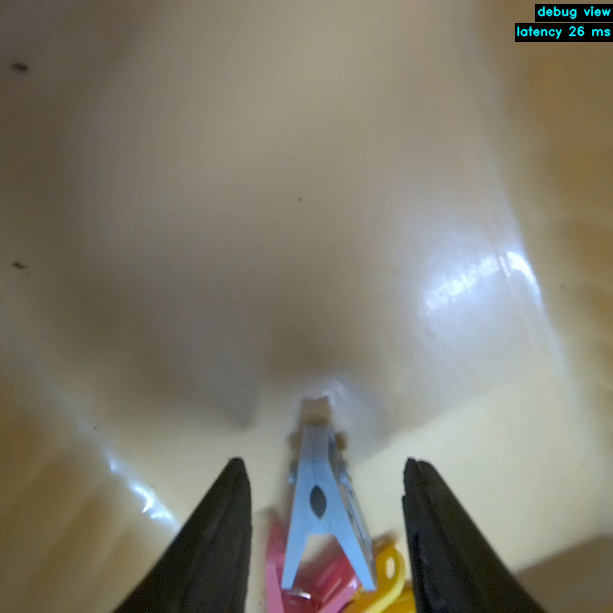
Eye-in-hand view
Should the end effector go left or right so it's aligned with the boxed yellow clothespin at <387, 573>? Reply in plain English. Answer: Right, judging by the image.
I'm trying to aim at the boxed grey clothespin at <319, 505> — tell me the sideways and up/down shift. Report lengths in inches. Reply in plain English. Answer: It needs 0.2 inches to the left and 0.5 inches down.
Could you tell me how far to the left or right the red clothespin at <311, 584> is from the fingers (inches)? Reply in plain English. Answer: 0.3 inches to the left, approximately.
